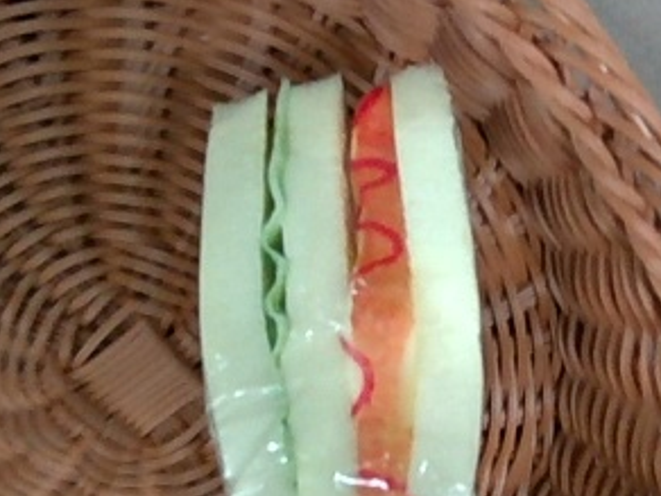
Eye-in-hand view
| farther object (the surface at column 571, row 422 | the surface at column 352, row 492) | The surface at column 571, row 422. |
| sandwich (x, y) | column 345, row 334 |
